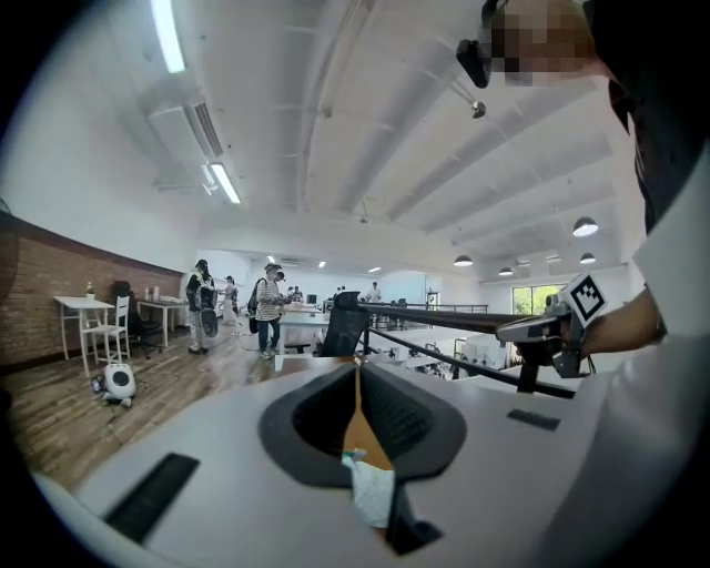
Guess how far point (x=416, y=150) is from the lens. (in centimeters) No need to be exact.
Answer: Around 248 centimeters.
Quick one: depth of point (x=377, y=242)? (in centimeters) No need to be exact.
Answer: Around 487 centimeters.
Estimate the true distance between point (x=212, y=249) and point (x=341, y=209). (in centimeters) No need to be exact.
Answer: Around 366 centimeters.
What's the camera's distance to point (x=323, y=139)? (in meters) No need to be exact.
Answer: Around 2.22 meters.
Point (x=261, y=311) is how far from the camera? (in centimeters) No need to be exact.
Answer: Around 248 centimeters.
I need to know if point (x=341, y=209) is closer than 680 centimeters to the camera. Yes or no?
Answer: Yes.
